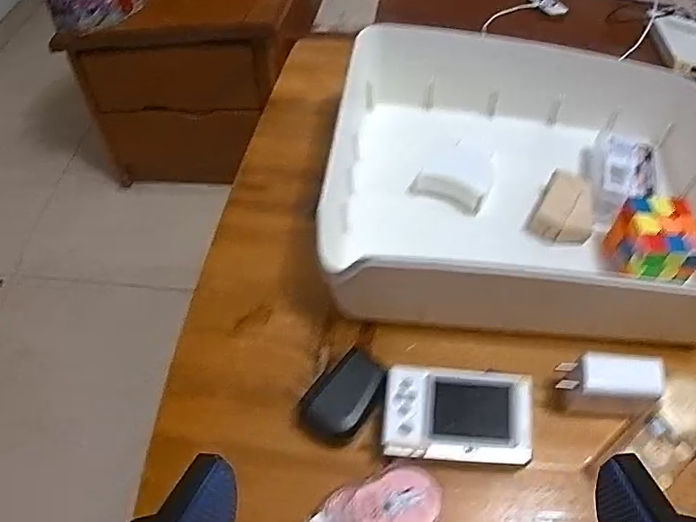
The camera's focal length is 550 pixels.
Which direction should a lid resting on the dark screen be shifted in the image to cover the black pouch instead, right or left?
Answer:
Left.
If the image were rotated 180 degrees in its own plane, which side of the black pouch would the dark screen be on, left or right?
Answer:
Left.
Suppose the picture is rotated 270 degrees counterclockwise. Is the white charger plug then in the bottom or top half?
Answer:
Bottom.
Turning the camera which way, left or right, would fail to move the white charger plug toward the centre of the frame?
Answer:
Left.
